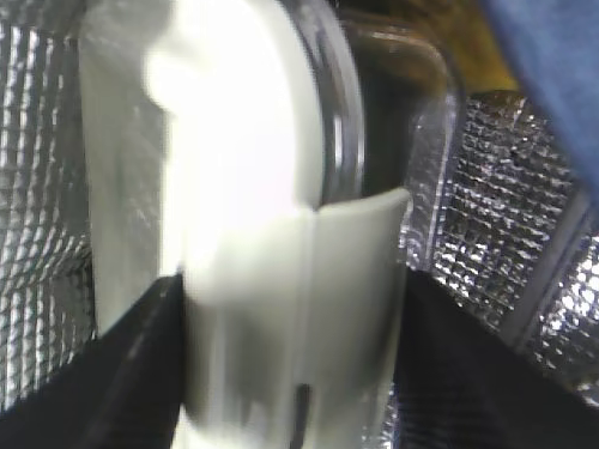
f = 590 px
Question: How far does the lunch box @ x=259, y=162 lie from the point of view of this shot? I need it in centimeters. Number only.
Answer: 8.8

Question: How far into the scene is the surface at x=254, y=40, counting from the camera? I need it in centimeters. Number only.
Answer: 8.4

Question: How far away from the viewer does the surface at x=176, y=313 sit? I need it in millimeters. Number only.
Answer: 105

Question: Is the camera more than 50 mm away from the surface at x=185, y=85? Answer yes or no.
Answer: Yes.

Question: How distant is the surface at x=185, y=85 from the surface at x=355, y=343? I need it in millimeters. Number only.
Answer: 51

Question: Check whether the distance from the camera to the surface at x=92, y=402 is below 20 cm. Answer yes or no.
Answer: Yes.

